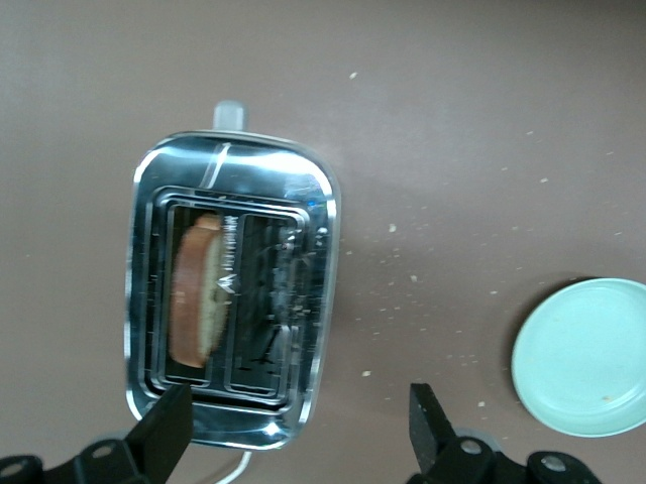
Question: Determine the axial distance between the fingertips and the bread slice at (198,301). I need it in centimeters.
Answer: 9.1

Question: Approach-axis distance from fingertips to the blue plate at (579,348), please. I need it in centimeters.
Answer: 30.2

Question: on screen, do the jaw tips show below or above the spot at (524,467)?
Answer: above

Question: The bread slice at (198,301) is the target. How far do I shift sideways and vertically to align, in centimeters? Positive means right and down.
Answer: [-7.3, -1.8]

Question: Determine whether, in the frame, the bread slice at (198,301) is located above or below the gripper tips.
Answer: above

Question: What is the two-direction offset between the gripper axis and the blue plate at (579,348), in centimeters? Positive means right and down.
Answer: [31.9, 8.9]

